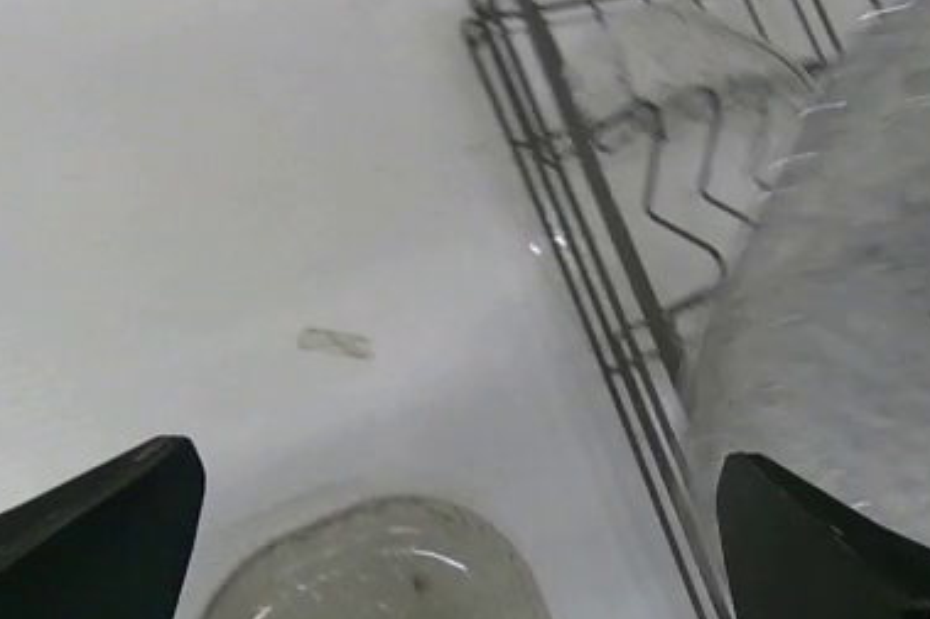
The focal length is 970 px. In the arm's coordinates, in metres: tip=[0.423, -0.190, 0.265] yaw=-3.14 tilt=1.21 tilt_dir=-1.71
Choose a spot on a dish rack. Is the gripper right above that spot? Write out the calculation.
Dish rack: pixel (617, 6)
Going straight down, the gripper lands at: (254, 575)
Offset right in the image ≈ 0.156 m
Offset up in the image ≈ 0.288 m
Image right, in the arm's axes = (cos(yaw), sin(yaw)) = (cos(-3.14), sin(-3.14)) = (-1.000, -0.002)
Image up, in the arm's axes = (-sin(yaw), cos(yaw)) = (0.002, -1.000)
Move = offset right × image right + offset up × image up = 0.156 × (-1.000, -0.002) + 0.288 × (0.002, -1.000) = (-0.155, -0.288) m
New position = tip + move = (0.423, -0.190) + (-0.155, -0.288) = (0.268, -0.478) m
Distance to move = √((-0.155)² + (-0.288)²) = 0.327 m
Lined up (within 0.02 m)? 0.327 ≥ 0.02, so no
